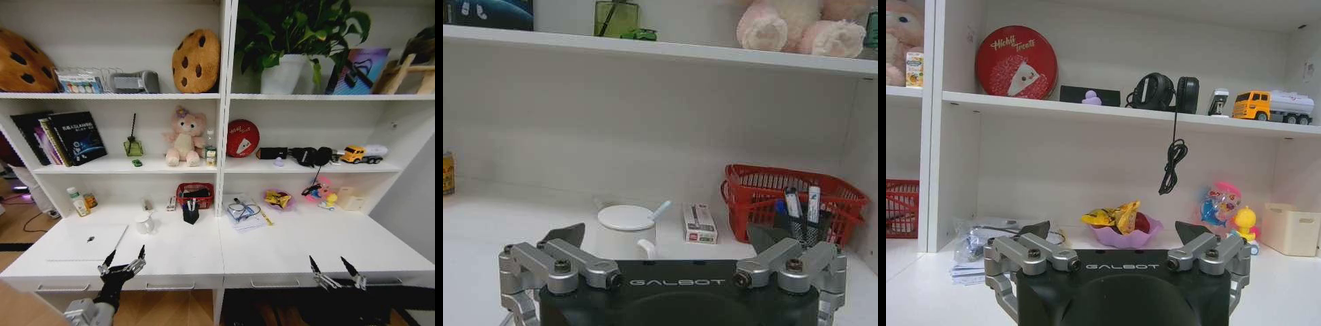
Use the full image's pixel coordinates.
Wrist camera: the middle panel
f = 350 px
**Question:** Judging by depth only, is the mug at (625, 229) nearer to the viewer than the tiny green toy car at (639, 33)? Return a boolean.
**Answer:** true

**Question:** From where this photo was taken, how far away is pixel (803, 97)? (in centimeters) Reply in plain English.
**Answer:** From the viewpoint of this photo, pixel (803, 97) is 75.1 cm away.

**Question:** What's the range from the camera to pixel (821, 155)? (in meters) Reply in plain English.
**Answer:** Along the camera's viewing axis, pixel (821, 155) is 0.780 m out.

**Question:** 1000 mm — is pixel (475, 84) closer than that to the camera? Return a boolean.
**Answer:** true

